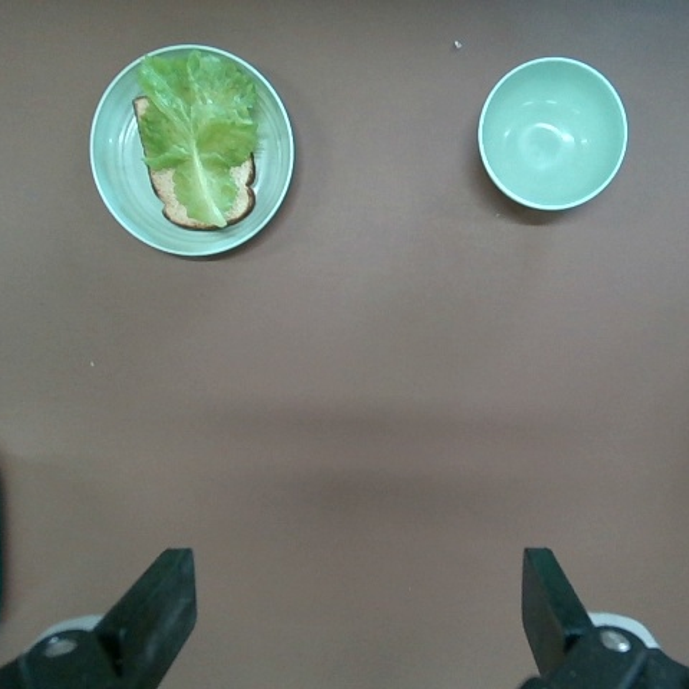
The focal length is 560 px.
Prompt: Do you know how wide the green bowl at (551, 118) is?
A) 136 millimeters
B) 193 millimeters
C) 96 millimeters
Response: A

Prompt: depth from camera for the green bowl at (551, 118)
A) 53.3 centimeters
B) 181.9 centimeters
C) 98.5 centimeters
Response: A

